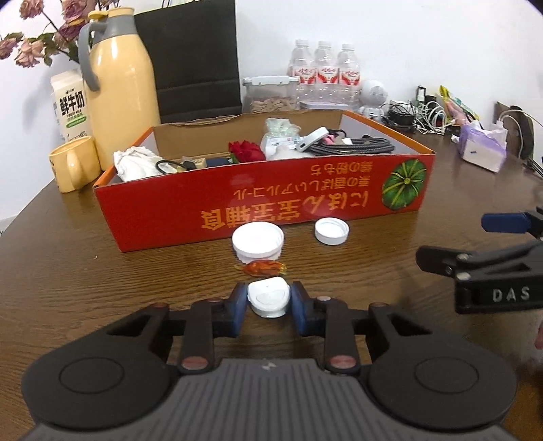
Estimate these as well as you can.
Prompt: Tell me how wide the big cap at (257, 242) is. In cm, please.
Response: The real width of the big cap at (257, 242) is roughly 4.1 centimeters.

Prompt: Straight-line distance, the small white case at (268, 298) to the small cap at (332, 231), in cm?
Response: distance from the small white case to the small cap at (332, 231) is roughly 10.0 centimeters

Prompt: How far does the red box lie from the point of view of this shot, in cm?
Response: The depth of the red box is 21.6 centimeters.

Prompt: What's the spatial distance between the shiny orange candy at (261, 267) and the red box at (271, 207), in cm?
Response: The red box lies at a distance from the shiny orange candy of about 5.8 centimeters.

Prompt: Find the distance between the brown wood bench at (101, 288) and the big cap at (257, 242). In cm, please.
Response: As the crow flies, the brown wood bench to the big cap at (257, 242) is 14.1 centimeters.

